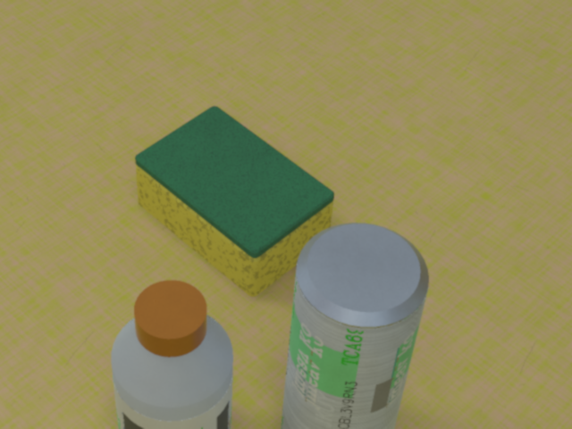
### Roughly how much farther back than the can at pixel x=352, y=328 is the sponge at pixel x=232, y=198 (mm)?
160

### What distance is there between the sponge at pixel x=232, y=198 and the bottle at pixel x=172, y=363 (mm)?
151

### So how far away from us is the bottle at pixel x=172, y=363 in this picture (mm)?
464

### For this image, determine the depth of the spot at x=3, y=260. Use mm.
612

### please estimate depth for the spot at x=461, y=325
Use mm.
600

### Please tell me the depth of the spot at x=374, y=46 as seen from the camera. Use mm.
747

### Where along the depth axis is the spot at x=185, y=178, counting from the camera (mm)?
605

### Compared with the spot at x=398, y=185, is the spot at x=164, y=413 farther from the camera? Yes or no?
No

